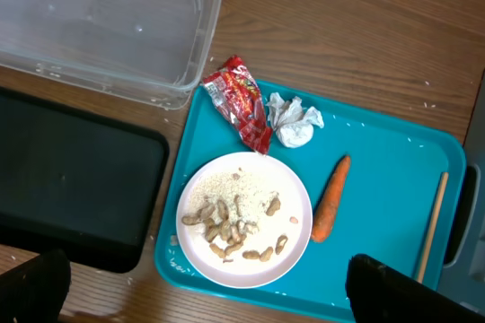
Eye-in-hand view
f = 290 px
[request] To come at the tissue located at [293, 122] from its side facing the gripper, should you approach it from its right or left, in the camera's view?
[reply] left
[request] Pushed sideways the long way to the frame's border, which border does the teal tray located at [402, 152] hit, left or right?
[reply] left
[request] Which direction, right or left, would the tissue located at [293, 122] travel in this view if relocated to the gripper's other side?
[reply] left
